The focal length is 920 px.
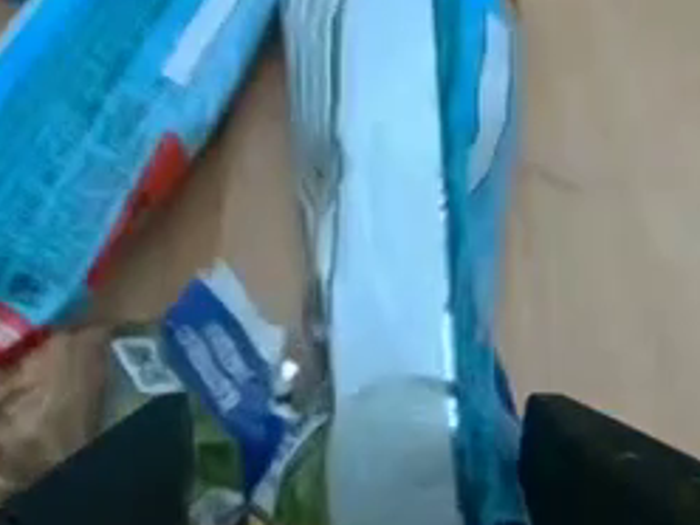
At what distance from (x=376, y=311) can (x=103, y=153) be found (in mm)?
53

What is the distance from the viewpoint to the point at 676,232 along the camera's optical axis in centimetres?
14.6

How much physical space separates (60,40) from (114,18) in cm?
1.1

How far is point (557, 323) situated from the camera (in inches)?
5.51

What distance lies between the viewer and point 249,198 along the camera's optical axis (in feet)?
0.518

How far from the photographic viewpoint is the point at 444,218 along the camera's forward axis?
119mm

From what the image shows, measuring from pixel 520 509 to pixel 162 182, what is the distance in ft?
0.242

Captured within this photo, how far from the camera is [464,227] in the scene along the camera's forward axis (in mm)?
122

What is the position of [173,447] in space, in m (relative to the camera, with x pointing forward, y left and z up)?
(0.090, 0.018, -0.018)

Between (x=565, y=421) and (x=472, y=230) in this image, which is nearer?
(x=565, y=421)

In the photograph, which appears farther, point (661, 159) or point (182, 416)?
point (661, 159)

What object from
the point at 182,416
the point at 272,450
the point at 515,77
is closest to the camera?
the point at 182,416

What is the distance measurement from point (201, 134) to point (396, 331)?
0.058 m

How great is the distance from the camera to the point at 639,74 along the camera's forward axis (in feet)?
0.535

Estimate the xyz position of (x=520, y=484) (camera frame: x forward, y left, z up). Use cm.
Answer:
(11.3, -2.1, -2.7)

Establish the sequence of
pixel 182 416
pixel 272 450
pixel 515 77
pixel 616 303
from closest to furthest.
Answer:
1. pixel 182 416
2. pixel 272 450
3. pixel 616 303
4. pixel 515 77

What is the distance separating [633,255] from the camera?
0.145 m

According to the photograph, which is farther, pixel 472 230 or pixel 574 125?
pixel 574 125

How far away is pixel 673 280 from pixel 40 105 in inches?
3.91

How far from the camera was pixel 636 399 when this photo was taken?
13.2 centimetres

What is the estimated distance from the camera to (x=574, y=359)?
0.447 feet

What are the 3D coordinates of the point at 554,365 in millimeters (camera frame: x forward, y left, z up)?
(136, -30, -15)

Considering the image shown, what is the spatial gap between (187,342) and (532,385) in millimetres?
50
